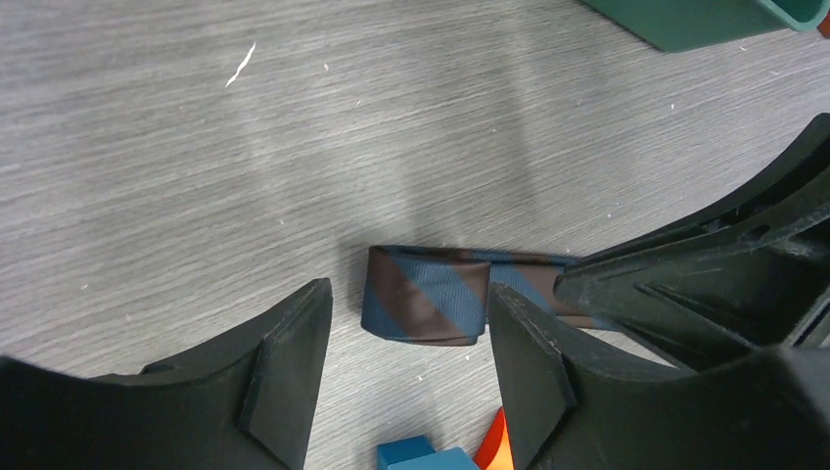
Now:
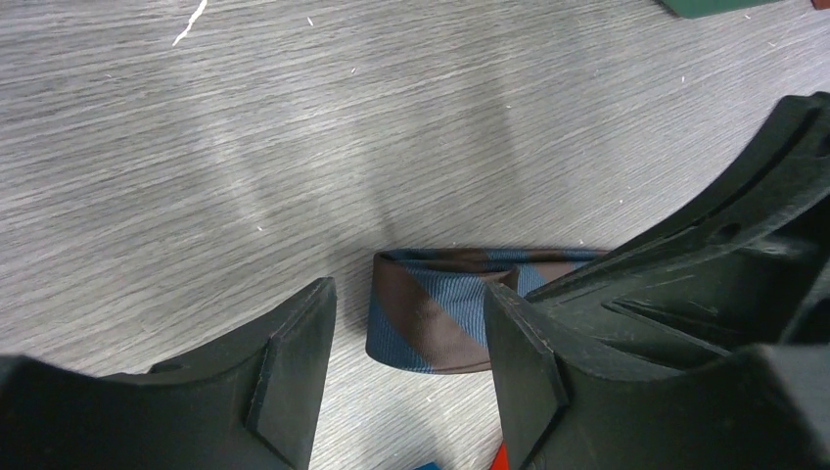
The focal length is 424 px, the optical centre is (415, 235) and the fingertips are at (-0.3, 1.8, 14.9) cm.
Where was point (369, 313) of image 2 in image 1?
[364, 298]
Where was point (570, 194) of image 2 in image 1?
[555, 207]
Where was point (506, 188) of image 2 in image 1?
[493, 199]
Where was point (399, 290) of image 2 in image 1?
[393, 278]
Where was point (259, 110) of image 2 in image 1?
[285, 132]
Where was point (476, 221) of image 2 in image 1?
[464, 226]
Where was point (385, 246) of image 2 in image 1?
[382, 242]
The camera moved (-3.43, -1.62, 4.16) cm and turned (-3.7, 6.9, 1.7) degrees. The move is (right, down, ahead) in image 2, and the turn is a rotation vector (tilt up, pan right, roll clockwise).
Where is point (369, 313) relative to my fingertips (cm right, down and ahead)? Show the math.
Same point in image 1: (364, 298)
Lens distortion: small
Corrected for the turn = (364, 298) rotated by (3.7, -6.9, -1.7) degrees = (313, 274)
Shift in x = 313 - 369 = -56 px
Pixels from centre = 313 - 415 = -102 px
Depth = (focal length · move right - pixels from centre · move ahead) / shift = (424 · (-3.43) - (-102) · 4.16) / (-56) = (-1454.32 - (-424.32)) / (-56) = -1030 / (-56) = 18.4 cm
Right of the camera = (x - centre x) · depth / focal length = (369 - 415) · 18.4 / 424 = -2.0 cm
Down from the camera = (y - centre y) · depth / focal length = (313 - 235) · 18.4 / 424 = 3.4 cm
Offset = (right, down, depth) - fingertips = (-2.0, 3.4, 18.4) - (-0.3, 1.8, 14.9) = (-1.7, 1.6, 3.5) cm
Between the fingers? no
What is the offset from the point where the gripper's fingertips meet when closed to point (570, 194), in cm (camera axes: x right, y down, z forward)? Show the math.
Same point in image 1: (555, 207)
Lens distortion: small
Corrected for the turn = (555, 207) rotated by (3.7, -6.9, -1.7) degrees = (500, 177)
Shift in x = 500 - 570 = -70 px
Pixels from centre = 500 - 415 = 85 px
Depth = (focal length · move right - pixels from centre · move ahead) / shift = (424 · (-3.43) - 85 · 4.16) / (-70) = (-1454.32 - 353.6) / (-70) = -1807.92 / (-70) = 25.8 cm
Right of the camera = (x - centre x) · depth / focal length = (570 - 415) · 25.8 / 424 = 9.4 cm
Down from the camera = (y - centre y) · depth / focal length = (194 - 235) · 25.8 / 424 = -2.5 cm
Offset = (right, down, depth) - fingertips = (9.4, -2.5, 25.8) - (-0.3, 1.8, 14.9) = (9.7, -4.3, 10.9) cm
Between the fingers? no
